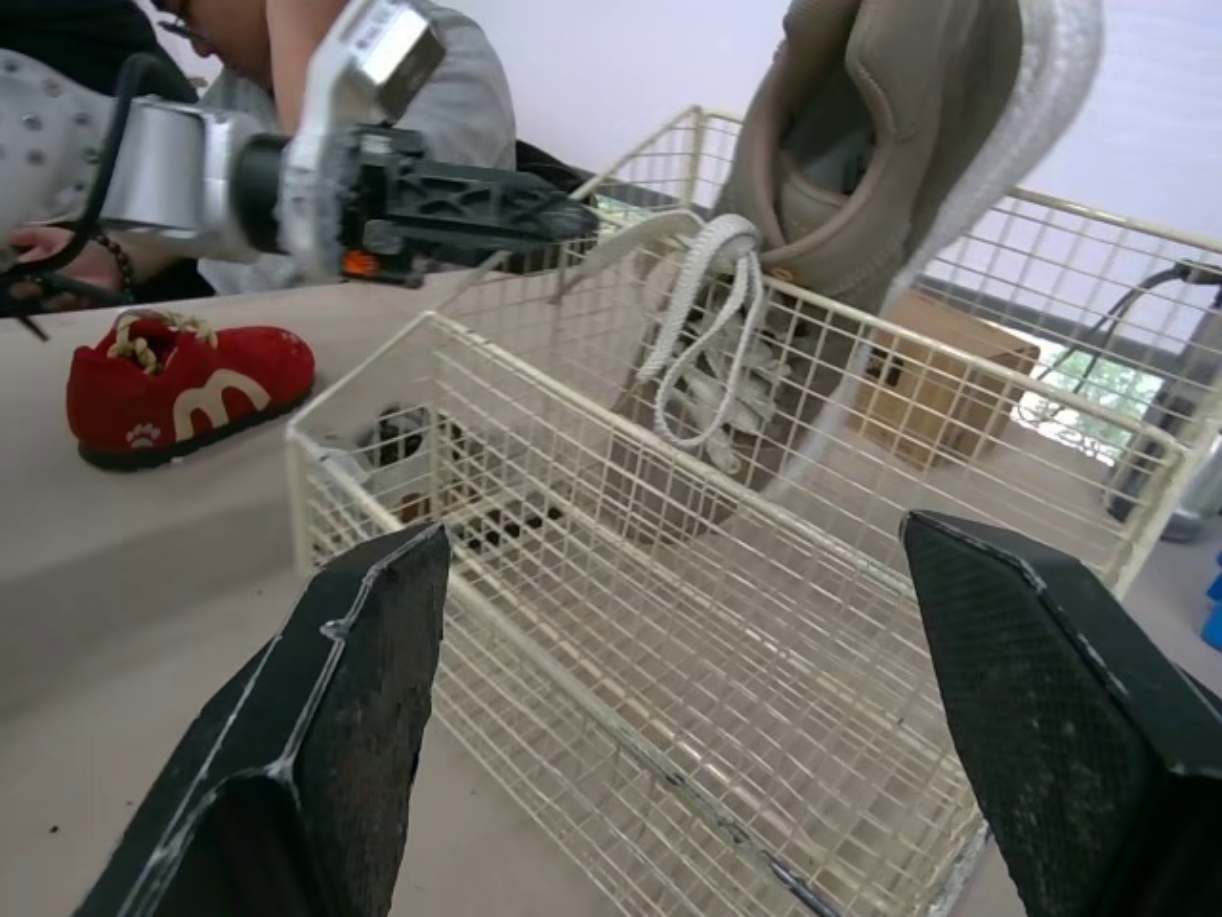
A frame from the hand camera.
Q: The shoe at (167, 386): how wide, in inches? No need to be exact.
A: 3 inches
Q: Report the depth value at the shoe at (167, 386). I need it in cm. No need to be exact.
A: 41 centimeters
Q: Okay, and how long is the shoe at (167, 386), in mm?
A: 129 millimeters
